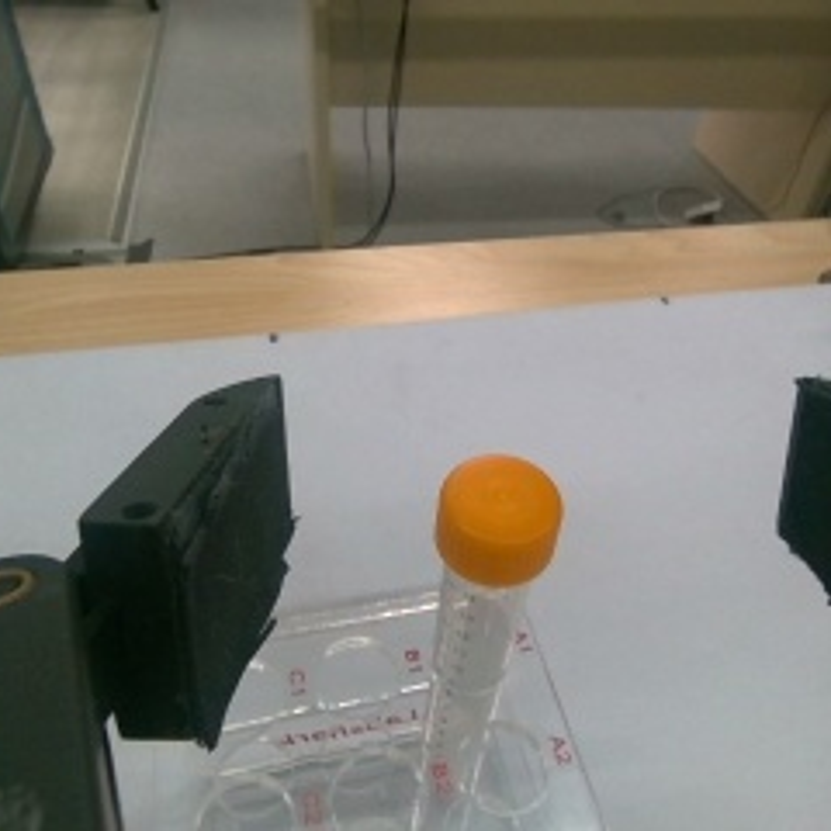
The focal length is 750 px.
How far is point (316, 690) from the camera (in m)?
0.150
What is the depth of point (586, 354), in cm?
35.3
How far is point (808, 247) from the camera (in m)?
0.488
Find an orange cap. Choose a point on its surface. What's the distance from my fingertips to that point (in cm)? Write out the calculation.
Where the fingertips would meet: pixel (527, 429), depth: about 11.2 cm
Orange cap: pixel (496, 521), depth: about 12.1 cm
Forward = object depth - fingertip depth = 12.1 - 11.2 = 0.9 cm
Right of the fingertips: about -0.4 cm
Down from the fingertips: about 1.5 cm
Distance = sqrt(forward^2 + right^2 + down^2) = sqrt(0.9^2 + (-0.4)^2 + 1.5^2) = 1.8 cm
